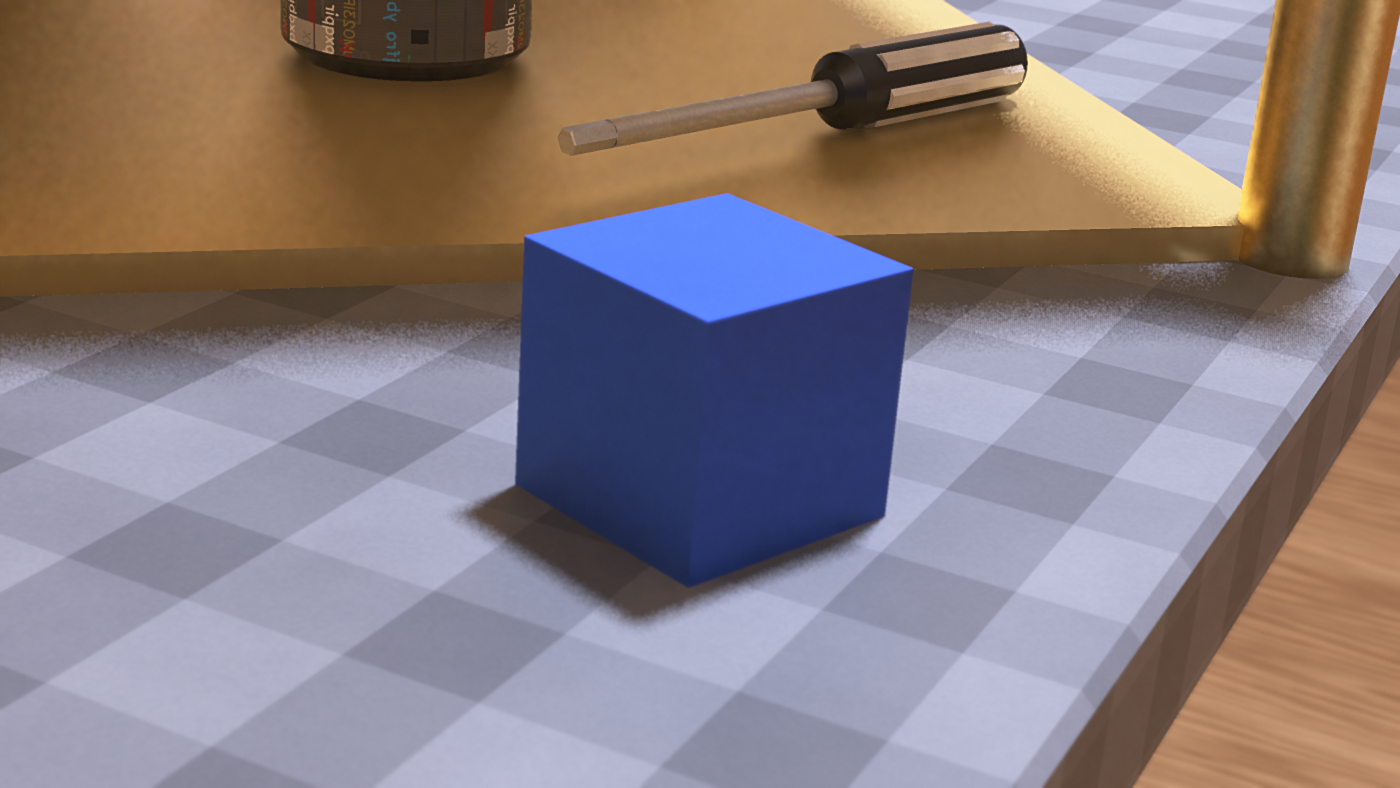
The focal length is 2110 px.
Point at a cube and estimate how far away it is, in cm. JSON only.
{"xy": [709, 382], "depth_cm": 24.6}
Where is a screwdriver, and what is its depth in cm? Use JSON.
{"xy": [847, 88], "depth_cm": 41.3}
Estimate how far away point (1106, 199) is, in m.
0.392
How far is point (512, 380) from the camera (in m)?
0.311
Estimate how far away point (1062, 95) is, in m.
0.461
